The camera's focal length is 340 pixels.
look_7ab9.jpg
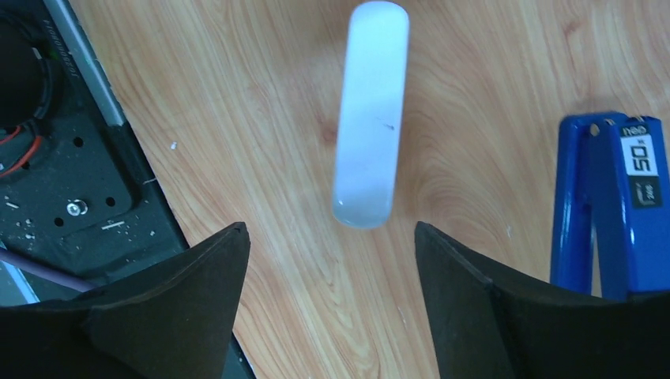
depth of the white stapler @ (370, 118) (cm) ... 15.1
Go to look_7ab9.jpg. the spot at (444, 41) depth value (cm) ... 18.5
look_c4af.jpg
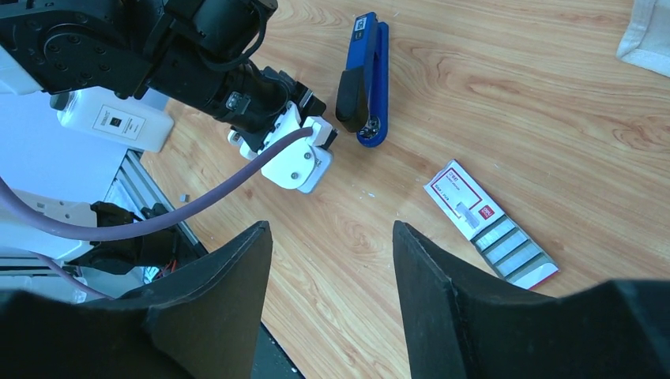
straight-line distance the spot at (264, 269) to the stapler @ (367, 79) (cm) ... 27.4
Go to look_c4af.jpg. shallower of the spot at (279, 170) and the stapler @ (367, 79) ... spot at (279, 170)
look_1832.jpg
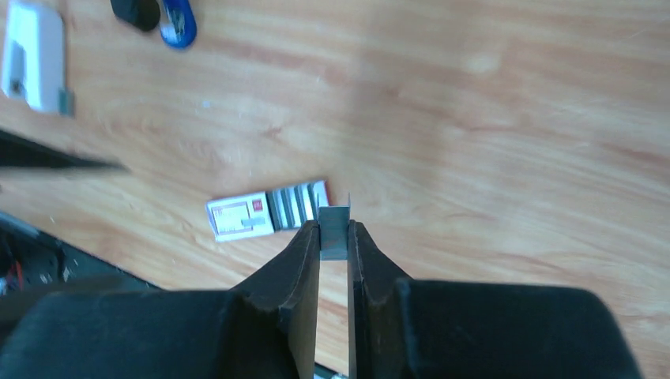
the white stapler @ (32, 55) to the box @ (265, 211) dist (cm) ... 29.7
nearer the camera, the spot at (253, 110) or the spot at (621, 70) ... spot at (621, 70)
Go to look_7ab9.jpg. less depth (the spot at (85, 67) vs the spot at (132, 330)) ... spot at (132, 330)
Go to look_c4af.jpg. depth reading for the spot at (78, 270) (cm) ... 73.9
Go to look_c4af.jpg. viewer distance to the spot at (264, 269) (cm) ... 13.3
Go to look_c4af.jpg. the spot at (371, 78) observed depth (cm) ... 38.7
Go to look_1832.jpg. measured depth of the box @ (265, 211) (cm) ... 30.6
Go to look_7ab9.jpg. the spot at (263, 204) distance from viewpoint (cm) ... 21.7
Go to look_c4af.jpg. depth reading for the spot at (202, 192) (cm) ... 55.5
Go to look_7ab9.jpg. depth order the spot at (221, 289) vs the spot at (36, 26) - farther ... spot at (36, 26)
